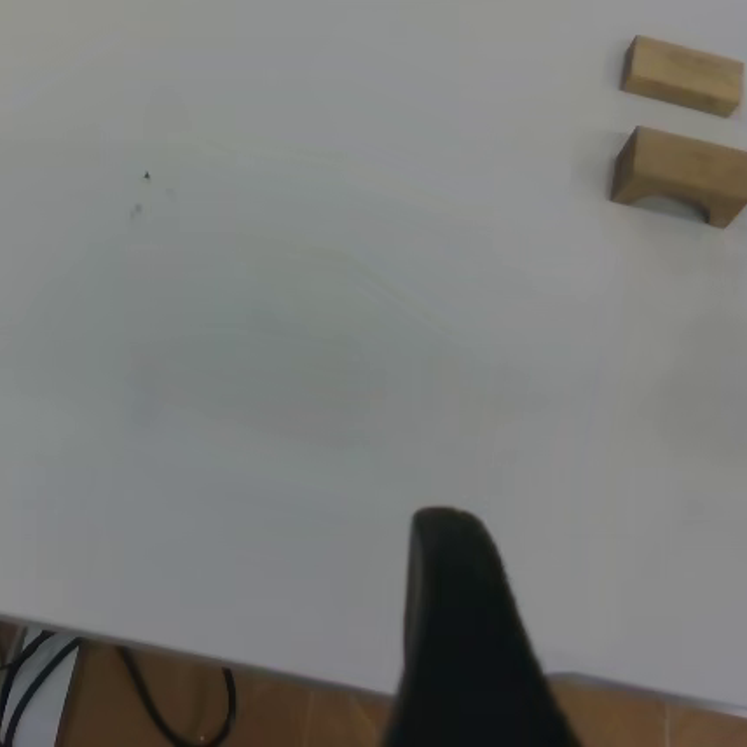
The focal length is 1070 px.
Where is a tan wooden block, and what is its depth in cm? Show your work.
Location: (672, 74)
Edge pixels: (625, 61), (743, 92)
Span in pixels = sqrt((743 - 625)^2 + (92 - 61)^2) = 122 px
True span ≈ 6.6 cm
Distance from the camera = focal length * true span / span in pixels = 1070 * 6.6 / 122 = 57.9 cm
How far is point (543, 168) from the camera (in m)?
0.579
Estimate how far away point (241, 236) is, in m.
0.548
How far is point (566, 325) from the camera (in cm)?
53.7
